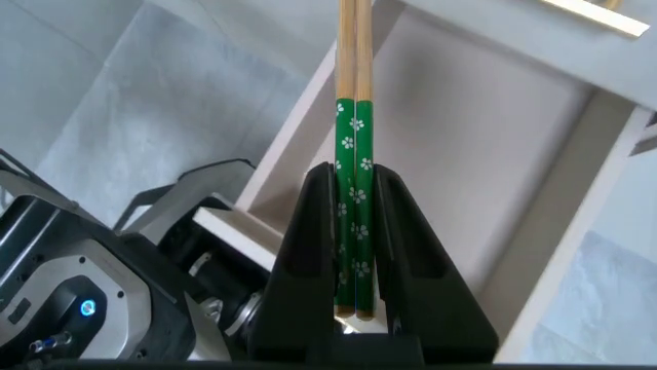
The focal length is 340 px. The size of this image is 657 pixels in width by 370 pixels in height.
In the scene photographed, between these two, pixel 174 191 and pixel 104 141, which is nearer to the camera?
pixel 174 191

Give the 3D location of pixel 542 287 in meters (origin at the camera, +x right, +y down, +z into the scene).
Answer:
(0.211, 0.101, 0.325)

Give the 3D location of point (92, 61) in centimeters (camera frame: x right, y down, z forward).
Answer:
(-72.2, -37.8, 102.8)

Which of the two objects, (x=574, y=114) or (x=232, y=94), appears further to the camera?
(x=232, y=94)

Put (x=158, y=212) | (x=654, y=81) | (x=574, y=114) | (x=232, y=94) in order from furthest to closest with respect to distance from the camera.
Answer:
(x=232, y=94) > (x=158, y=212) > (x=574, y=114) > (x=654, y=81)

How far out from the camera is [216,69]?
100.2cm

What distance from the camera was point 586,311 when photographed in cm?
78.4

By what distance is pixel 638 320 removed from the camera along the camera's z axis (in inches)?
30.07

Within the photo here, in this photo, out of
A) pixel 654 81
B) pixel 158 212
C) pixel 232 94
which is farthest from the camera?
pixel 232 94

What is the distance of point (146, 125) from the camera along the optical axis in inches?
40.55

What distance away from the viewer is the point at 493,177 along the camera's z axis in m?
0.472

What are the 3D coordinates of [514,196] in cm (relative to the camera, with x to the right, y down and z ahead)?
(26.0, 1.8, 46.1)

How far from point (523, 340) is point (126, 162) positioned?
1.096m

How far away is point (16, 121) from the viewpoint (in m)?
0.947

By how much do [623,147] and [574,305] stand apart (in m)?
0.637

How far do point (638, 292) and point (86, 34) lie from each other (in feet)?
5.230

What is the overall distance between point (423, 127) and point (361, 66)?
0.376 meters

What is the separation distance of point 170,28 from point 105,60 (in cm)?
23.6

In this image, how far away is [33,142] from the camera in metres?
1.014

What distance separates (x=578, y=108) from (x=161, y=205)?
29.85 inches

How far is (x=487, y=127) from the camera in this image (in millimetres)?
468

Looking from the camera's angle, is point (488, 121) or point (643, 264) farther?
point (643, 264)

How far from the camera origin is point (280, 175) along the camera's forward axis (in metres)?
0.419
